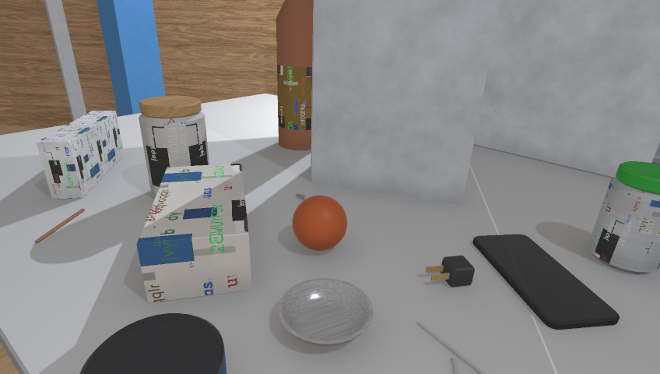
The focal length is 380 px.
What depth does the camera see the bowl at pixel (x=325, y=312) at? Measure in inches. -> 12.9
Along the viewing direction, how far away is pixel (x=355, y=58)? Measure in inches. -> 20.0
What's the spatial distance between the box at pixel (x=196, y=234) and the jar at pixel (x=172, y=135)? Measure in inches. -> 7.9
